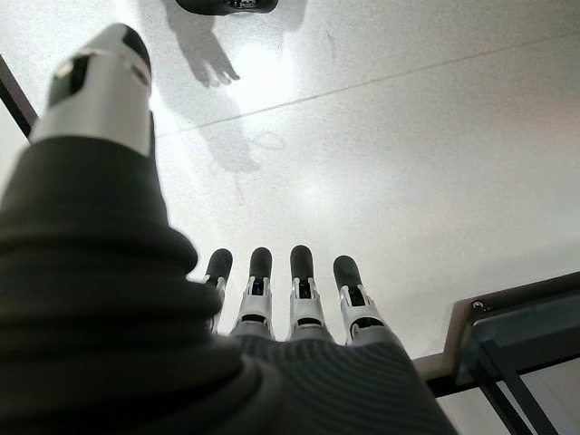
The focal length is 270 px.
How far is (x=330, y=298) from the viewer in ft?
2.576

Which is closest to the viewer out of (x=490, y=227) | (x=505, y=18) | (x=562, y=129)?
(x=505, y=18)

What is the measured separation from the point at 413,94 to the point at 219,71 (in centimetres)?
36.2

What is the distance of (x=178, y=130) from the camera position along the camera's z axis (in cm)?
52.0

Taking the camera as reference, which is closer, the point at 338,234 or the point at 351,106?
the point at 351,106

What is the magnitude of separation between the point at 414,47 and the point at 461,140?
221 mm

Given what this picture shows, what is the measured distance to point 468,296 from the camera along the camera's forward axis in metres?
0.818

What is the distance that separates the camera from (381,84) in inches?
19.61

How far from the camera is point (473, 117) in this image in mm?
535

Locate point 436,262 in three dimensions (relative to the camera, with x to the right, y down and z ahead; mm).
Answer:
(464, 116, 737)

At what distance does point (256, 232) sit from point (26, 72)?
0.515 m

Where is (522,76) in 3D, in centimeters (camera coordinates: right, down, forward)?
(48.1, -26.9, 49.5)

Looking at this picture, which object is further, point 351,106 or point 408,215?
point 408,215

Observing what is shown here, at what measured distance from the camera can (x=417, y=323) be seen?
2.843 ft

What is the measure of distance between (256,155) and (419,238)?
47.0 cm

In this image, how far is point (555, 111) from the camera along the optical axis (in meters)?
0.530

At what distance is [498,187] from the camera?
24.45 inches

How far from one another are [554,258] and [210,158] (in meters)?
0.984

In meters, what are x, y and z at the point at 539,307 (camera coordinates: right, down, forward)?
(0.792, 0.255, 0.766)

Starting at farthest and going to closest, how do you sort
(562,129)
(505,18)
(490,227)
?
1. (490,227)
2. (562,129)
3. (505,18)

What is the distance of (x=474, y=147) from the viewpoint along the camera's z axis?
0.568 metres

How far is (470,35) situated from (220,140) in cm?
47.9
